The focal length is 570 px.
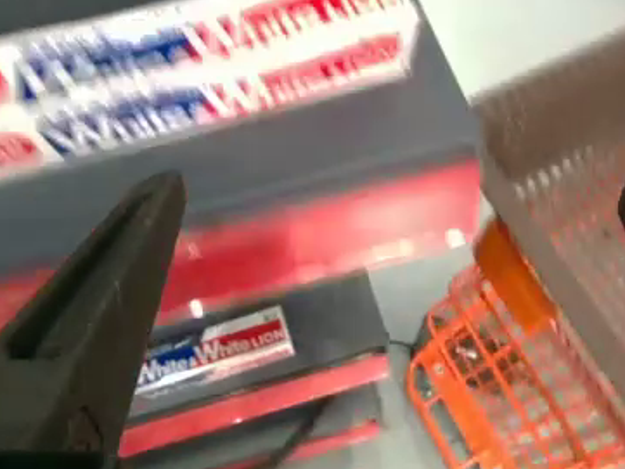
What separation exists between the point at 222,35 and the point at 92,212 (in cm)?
9.2

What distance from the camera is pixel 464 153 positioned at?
9.87 inches

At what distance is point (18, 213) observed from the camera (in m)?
0.25

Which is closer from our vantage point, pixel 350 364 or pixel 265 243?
pixel 265 243

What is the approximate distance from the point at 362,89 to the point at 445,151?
5.0 cm

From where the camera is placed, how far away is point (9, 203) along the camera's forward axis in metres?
0.25

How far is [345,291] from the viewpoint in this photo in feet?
2.28

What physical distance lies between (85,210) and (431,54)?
17.3 cm

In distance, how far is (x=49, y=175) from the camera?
0.26 m

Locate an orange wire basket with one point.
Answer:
(509, 398)

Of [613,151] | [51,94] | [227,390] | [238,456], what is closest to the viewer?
[51,94]

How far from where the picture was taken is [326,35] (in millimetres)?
232

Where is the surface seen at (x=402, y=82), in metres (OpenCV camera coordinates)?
(0.043, -0.073, 0.266)

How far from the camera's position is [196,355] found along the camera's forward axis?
0.62 metres

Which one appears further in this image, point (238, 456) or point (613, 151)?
point (238, 456)

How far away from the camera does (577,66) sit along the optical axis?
1.162 ft

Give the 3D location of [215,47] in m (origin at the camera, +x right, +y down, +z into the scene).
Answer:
(-0.038, -0.074, 0.226)
